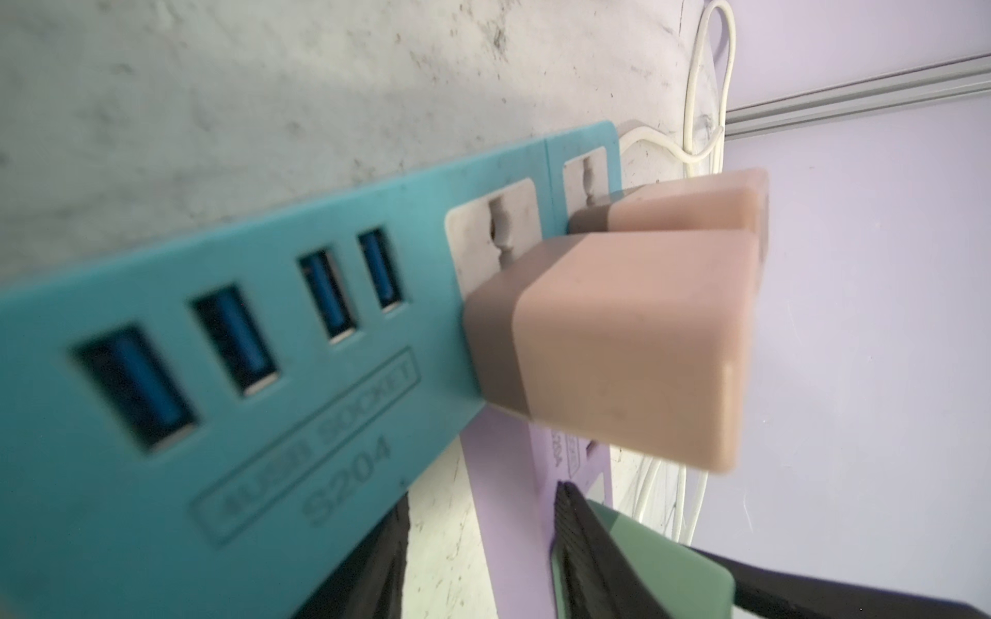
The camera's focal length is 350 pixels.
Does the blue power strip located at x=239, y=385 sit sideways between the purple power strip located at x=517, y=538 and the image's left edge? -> yes
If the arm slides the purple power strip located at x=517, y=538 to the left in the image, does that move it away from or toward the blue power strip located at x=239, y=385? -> toward
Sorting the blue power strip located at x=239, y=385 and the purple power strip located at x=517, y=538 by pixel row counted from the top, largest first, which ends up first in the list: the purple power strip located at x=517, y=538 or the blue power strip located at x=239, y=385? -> the purple power strip
